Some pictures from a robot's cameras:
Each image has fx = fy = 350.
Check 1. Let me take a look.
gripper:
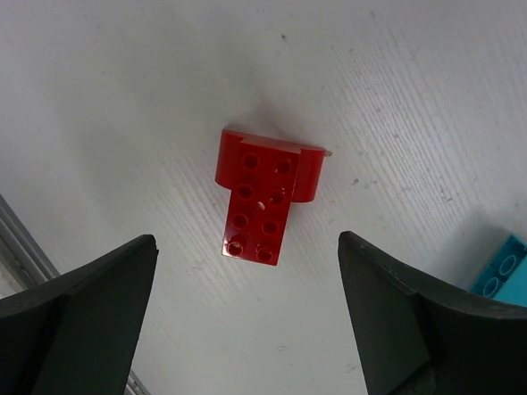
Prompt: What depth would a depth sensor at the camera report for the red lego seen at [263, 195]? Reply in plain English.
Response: The camera sees the red lego seen at [263, 195] at a depth of 178 mm.

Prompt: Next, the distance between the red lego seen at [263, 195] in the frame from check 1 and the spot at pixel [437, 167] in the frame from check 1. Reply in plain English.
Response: The segment joining the red lego seen at [263, 195] in the frame from check 1 and the spot at pixel [437, 167] in the frame from check 1 has a length of 107 mm.

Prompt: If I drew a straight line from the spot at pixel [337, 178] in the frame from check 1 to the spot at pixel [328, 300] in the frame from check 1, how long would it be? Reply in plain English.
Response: The estimated distance from the spot at pixel [328, 300] in the frame from check 1 to the spot at pixel [337, 178] in the frame from check 1 is 84 mm.

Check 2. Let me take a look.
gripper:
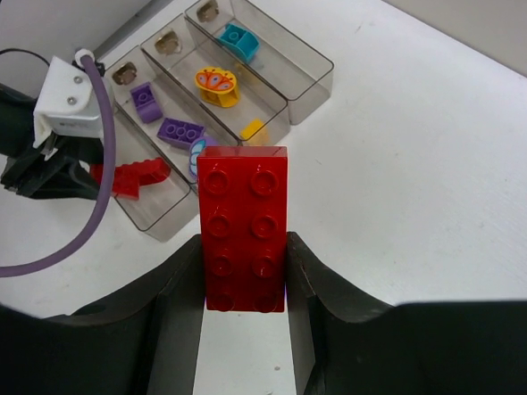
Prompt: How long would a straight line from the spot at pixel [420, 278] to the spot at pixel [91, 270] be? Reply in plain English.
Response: The actual distance between the spot at pixel [420, 278] and the spot at pixel [91, 270] is close to 404 mm.

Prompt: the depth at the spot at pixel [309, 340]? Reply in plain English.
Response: The camera is separated from the spot at pixel [309, 340] by 70 mm.

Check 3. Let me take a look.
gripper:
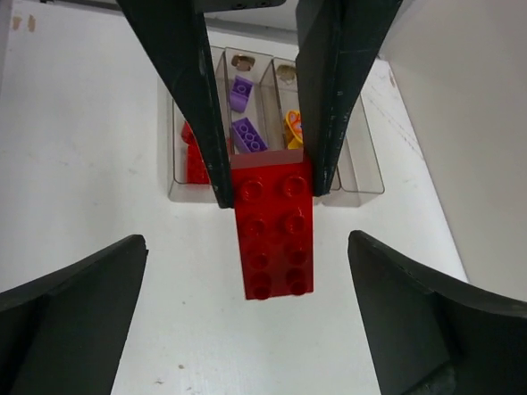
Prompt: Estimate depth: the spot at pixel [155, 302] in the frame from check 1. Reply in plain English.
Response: The z-distance from the camera to the spot at pixel [155, 302] in the frame from check 1 is 250 mm.

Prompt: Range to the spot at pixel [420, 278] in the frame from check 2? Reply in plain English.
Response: From where the picture was taken, the spot at pixel [420, 278] in the frame from check 2 is about 396 mm away.

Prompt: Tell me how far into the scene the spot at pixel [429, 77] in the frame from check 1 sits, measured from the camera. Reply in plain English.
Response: The range from the camera to the spot at pixel [429, 77] in the frame from check 1 is 193 mm.

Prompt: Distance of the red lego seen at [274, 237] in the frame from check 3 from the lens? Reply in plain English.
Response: The camera is separated from the red lego seen at [274, 237] in the frame from check 3 by 149 mm.

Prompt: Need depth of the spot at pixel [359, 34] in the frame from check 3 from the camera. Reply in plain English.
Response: The distance between the lens and the spot at pixel [359, 34] in the frame from check 3 is 99 mm.

